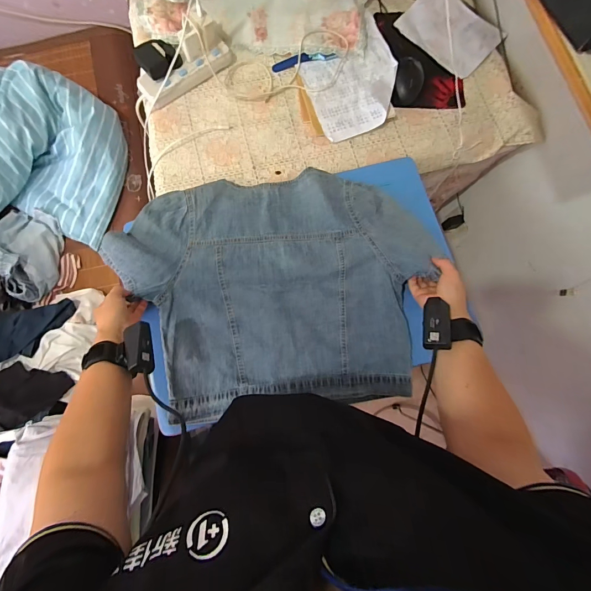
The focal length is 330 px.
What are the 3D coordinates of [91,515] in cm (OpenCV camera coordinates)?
(-19.8, 21.0, 31.1)

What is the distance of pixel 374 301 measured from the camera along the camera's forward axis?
619 mm

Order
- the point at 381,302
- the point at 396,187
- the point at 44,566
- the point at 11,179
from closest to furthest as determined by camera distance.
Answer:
the point at 44,566 → the point at 381,302 → the point at 396,187 → the point at 11,179

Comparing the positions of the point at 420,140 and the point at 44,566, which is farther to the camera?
the point at 420,140

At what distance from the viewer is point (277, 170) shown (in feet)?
2.182

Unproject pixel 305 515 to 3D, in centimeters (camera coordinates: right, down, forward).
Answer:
(0.5, 13.7, 21.6)

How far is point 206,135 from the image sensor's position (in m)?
0.656

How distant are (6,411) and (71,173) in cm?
65.6

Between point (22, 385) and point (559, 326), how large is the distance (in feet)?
4.286

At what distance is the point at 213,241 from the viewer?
591mm

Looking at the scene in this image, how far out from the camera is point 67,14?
93.8 cm

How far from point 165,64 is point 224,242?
14.92 inches

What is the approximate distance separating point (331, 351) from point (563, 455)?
72.9 centimetres

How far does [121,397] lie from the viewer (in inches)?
15.63

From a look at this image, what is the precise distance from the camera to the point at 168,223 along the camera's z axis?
58.7 centimetres

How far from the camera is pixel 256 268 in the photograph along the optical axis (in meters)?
0.593

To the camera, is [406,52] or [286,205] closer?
[286,205]

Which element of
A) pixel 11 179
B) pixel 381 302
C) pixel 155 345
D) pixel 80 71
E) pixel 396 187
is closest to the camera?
pixel 155 345

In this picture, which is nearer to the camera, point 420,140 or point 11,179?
point 420,140

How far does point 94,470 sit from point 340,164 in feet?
2.148

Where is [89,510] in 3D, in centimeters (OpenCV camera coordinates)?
(-20.1, 20.6, 31.2)

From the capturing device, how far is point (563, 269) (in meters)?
0.767

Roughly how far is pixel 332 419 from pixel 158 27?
0.832m
